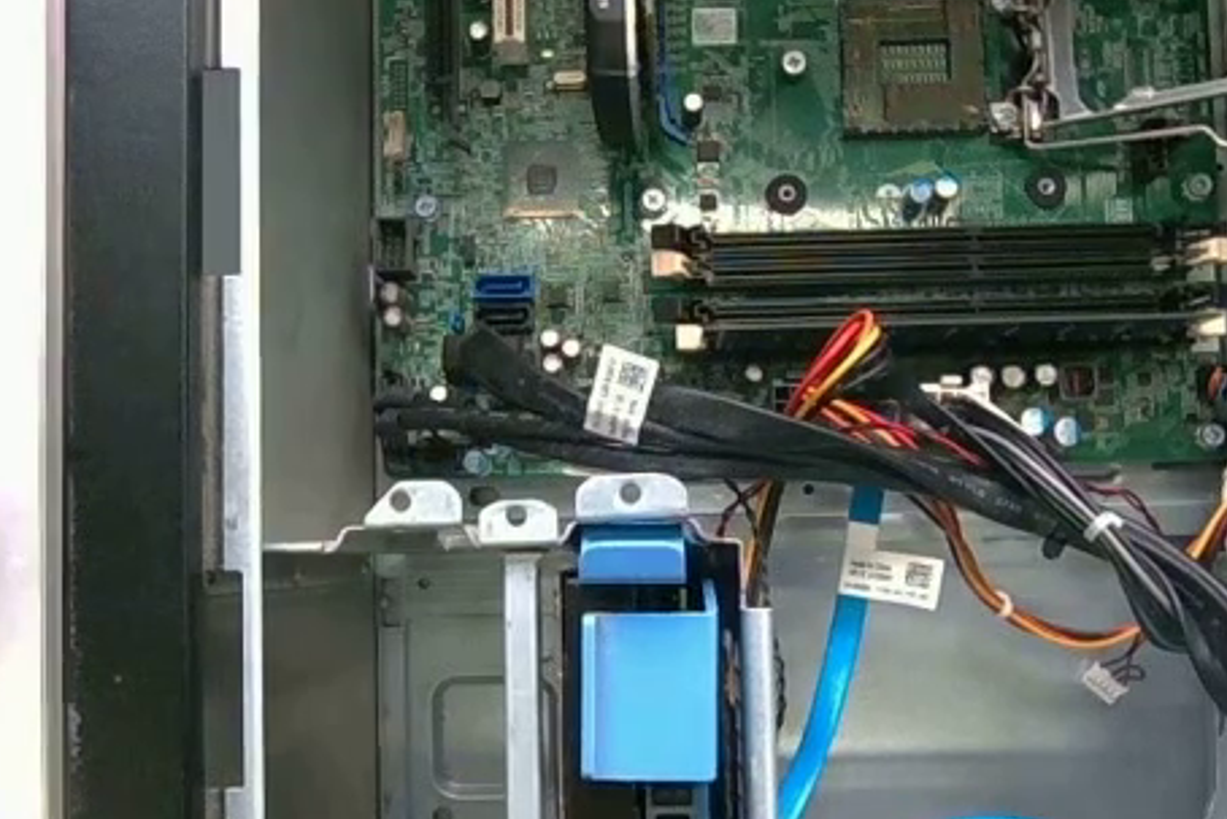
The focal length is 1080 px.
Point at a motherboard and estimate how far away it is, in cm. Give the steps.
Position in the image: (714, 106)
Opposite edges: (379, 150), (1214, 150)
Size in the image = 1214 - 379 = 835 px
Actual size ≈ 24.2 cm
Depth = focal length × actual size / size in the image = 1080 × 24.2 / 835 = 31.3 cm
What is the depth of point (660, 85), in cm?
30.3
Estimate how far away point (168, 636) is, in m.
0.153
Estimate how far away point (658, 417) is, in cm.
23.8
